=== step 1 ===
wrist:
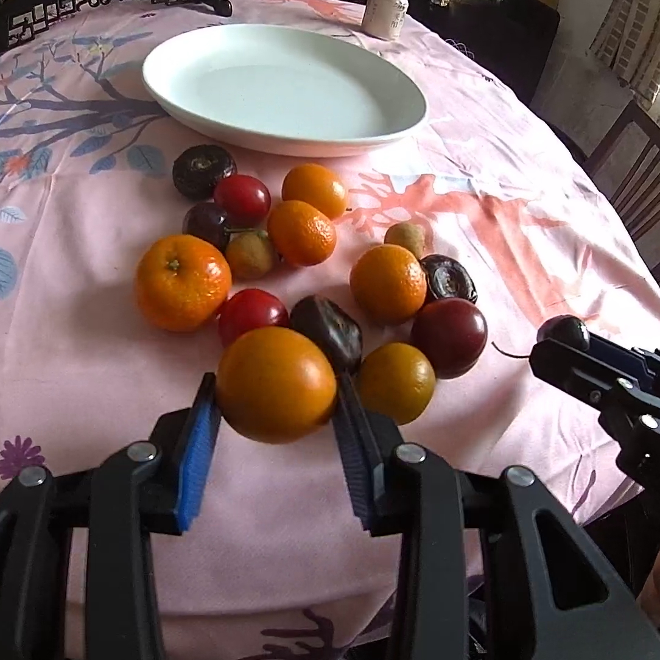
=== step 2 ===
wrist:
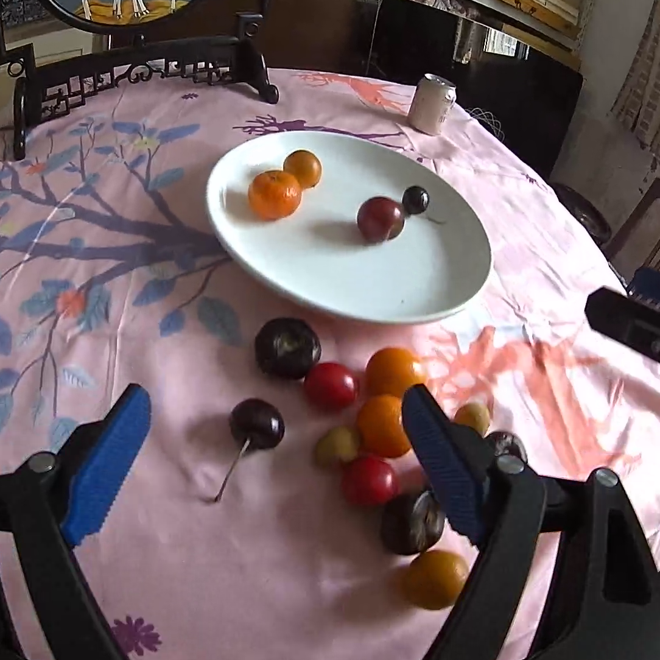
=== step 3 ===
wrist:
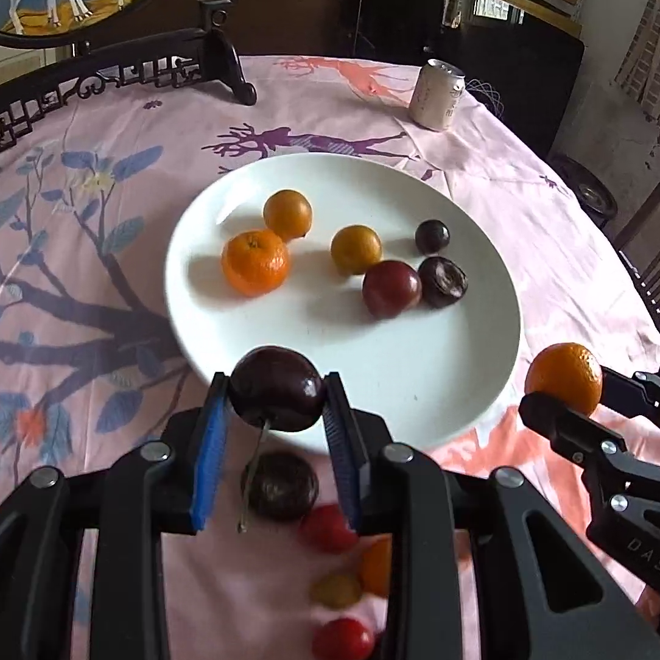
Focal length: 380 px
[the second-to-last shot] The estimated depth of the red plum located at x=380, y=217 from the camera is 29.3 centimetres.
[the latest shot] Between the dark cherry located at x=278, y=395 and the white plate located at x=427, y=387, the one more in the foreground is the dark cherry.
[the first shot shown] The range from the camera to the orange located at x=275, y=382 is 10.0 centimetres.
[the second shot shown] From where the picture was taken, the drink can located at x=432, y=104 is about 48.6 centimetres away.
